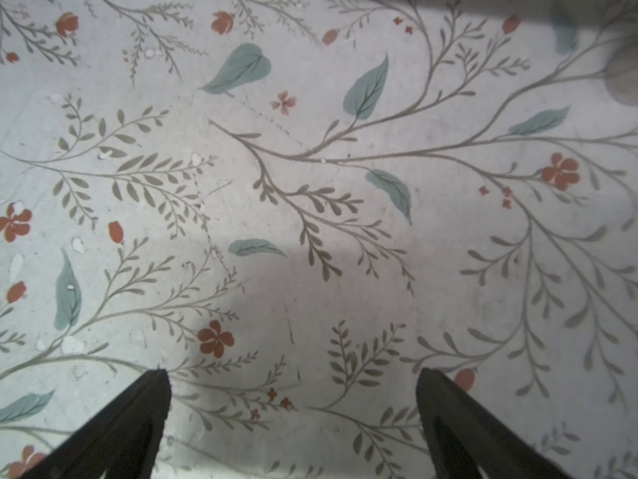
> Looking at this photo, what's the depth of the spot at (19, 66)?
Somewhere near 0.116 m.
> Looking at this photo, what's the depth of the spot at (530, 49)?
Somewhere near 0.135 m.
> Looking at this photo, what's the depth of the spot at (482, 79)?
Somewhere near 0.132 m.
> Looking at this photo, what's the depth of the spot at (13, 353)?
Somewhere near 0.103 m.
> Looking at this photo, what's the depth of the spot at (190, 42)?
Somewhere near 0.124 m.
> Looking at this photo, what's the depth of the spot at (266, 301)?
Somewhere near 0.114 m.
